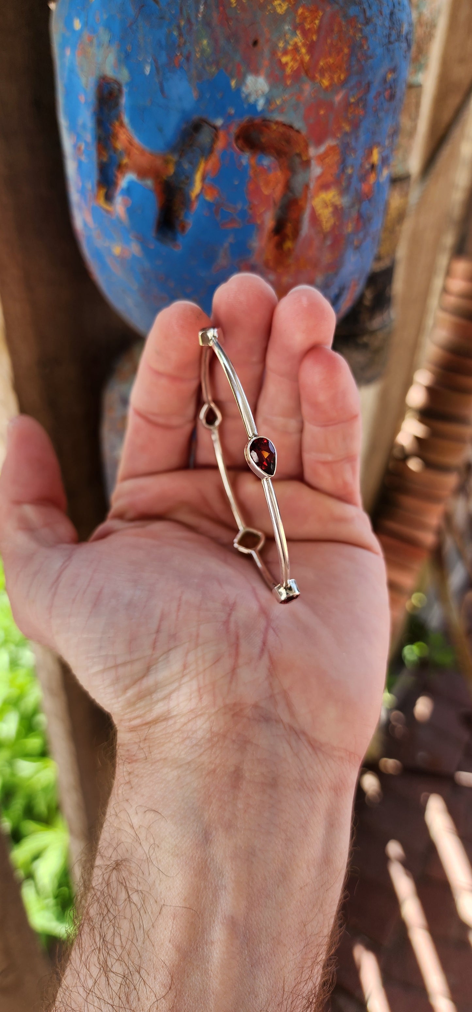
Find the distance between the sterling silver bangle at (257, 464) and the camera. 0.18 m
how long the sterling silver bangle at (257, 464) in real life 0.07 m
